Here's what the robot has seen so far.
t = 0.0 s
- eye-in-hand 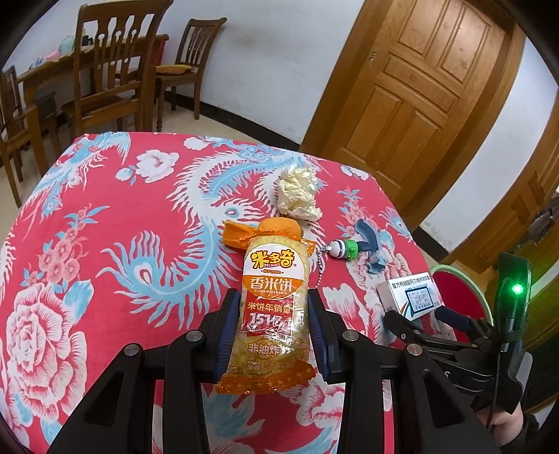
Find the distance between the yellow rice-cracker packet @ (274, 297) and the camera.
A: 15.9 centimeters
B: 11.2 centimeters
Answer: B
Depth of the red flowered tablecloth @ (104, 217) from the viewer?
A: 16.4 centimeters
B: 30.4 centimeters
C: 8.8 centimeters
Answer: A
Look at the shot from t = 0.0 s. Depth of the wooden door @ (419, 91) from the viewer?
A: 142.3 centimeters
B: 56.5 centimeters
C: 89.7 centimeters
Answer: C
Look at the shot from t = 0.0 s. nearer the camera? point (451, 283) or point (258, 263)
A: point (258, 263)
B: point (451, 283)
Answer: A
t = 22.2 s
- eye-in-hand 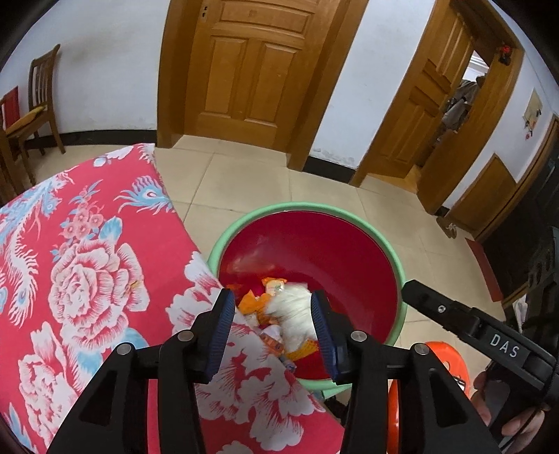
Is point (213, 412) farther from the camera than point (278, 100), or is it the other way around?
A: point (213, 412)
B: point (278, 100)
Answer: B
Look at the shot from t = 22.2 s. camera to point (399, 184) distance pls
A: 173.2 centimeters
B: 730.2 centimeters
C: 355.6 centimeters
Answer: A
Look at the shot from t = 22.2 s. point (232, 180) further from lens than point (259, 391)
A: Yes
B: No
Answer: A
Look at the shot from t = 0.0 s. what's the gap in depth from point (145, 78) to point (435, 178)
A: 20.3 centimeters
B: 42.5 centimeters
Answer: B
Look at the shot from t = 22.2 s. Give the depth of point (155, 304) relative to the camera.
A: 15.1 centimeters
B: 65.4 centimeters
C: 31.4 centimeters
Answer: A
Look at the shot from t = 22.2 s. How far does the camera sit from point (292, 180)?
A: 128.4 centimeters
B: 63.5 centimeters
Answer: A
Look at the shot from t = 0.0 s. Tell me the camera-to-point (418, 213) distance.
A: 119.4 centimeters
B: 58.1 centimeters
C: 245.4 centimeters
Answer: A
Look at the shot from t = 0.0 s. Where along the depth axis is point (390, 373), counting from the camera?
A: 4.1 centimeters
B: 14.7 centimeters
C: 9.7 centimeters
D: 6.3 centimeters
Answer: D
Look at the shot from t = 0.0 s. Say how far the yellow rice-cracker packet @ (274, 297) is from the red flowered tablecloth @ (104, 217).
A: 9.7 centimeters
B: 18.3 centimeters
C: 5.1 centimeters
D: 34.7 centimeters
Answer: B
